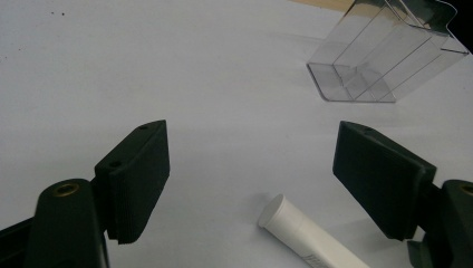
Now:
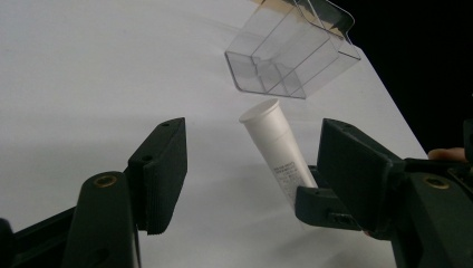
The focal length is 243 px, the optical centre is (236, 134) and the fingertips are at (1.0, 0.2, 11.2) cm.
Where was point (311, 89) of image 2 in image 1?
[403, 93]
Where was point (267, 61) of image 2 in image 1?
[354, 69]
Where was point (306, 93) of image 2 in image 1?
[396, 97]
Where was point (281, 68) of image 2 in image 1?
[370, 74]
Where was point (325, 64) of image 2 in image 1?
[423, 64]
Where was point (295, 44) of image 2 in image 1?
[388, 48]
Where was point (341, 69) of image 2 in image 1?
[442, 67]
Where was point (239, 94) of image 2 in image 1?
[324, 104]
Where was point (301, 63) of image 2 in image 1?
[396, 66]
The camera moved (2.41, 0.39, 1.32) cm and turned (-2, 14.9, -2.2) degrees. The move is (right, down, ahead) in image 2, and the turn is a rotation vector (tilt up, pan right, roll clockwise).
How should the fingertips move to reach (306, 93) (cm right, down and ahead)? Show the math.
In image 1: (396, 97)
Lens distortion: small, but there's too little parallax to triangulate reliably
Depth by eye ≈ 32.0 cm
Right of the camera = (x - centre x) × depth / focal length = (306 - 236) × 32.0 / 243 = 9.2 cm
Down from the camera = (y - centre y) × depth / focal length = (93 - 134) × 32.0 / 243 = -5.4 cm
Offset = (right, down, depth) - fingertips = (9.2, -5.4, 32.0) - (1.0, 0.2, 11.2) = (8.2, -5.6, 20.8) cm
Would the fingertips close on that exact spot? no
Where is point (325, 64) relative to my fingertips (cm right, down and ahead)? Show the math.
In image 1: (423, 64)
Lens distortion: small, but there's too little parallax to triangulate reliably
Depth by eye ≈ 26.5 cm
Right of the camera = (x - centre x) × depth / focal length = (325 - 236) × 26.5 / 243 = 9.7 cm
Down from the camera = (y - centre y) × depth / focal length = (64 - 134) × 26.5 / 243 = -7.6 cm
Offset = (right, down, depth) - fingertips = (9.7, -7.6, 26.5) - (1.0, 0.2, 11.2) = (8.7, -7.8, 15.3) cm
Would the fingertips close on that exact spot? no
